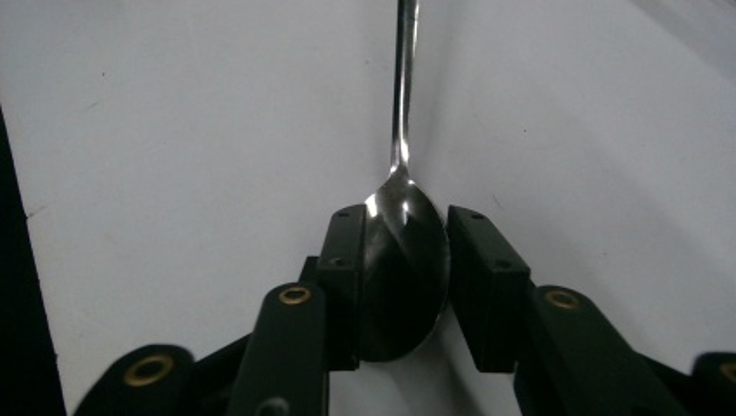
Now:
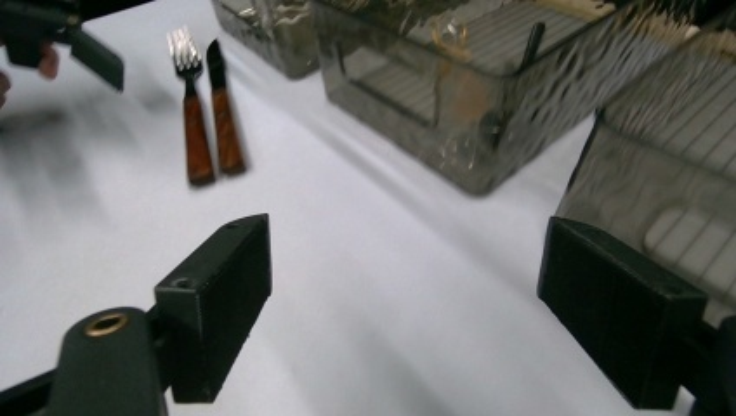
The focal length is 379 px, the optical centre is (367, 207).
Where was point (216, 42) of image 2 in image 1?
out of view
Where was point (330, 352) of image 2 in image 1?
[546, 187]
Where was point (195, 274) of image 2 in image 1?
on the gripper
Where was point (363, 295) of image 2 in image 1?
[589, 122]
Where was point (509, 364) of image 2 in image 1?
out of view
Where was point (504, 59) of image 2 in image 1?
out of view
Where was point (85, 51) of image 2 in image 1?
out of view
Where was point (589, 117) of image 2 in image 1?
out of view
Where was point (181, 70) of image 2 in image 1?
out of view
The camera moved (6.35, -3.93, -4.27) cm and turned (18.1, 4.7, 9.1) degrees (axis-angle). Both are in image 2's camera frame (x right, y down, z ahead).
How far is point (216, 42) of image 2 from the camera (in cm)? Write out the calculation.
Match in image 1: out of view, so can't triangulate
Depth ≈ 35.8 cm
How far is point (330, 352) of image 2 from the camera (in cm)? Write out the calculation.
Match in image 1: (546, 187)
Lens distortion: small
With the camera's turn undone = (546, 187) rotated by (-18.1, -4.7, -9.1) degrees = (517, 281)
Parallax in x = 517 − 330 = 187 px
Pixels from centre = 517 − 367 = 150 px
Depth = (focal length × move right − pixels from centre × move ahead) ÷ parallax = (379 × 6.35 − 150 × (-4.27)) ÷ 187 = (2406.65 − (-640.5)) ÷ 187 = 3047.15 ÷ 187 = 16.3 cm
